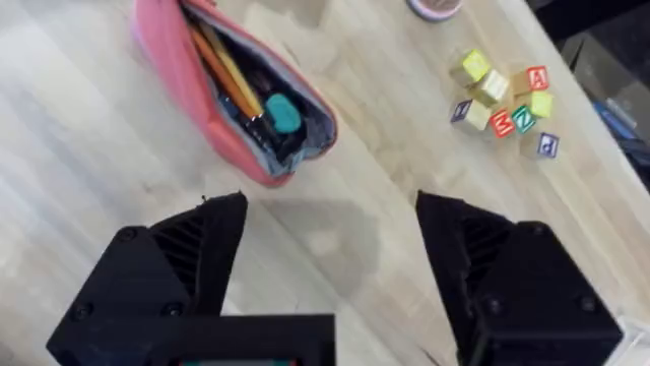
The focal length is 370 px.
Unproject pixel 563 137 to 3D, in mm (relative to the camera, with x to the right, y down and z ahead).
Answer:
(328, -56, 521)

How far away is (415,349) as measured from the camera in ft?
1.485

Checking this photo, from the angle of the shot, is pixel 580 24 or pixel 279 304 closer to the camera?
pixel 279 304

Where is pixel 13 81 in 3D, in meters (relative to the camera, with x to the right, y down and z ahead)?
(-0.294, -0.089, 0.346)

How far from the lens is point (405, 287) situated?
45.0 cm

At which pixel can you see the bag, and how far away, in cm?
(174, 82), 33.5 cm

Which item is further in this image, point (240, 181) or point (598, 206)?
point (598, 206)

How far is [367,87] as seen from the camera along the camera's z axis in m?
0.442

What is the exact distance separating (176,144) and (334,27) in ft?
0.728

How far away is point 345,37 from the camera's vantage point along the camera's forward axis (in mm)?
437

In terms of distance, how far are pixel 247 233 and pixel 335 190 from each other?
10.9 cm

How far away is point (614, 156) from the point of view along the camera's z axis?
21.53 inches

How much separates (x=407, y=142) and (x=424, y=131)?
0.027 metres

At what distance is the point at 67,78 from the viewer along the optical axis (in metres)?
0.358

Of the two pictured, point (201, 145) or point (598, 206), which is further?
point (598, 206)

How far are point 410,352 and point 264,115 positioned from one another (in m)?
0.329

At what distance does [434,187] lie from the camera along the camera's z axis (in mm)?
463

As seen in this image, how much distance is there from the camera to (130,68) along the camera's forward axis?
0.373 metres
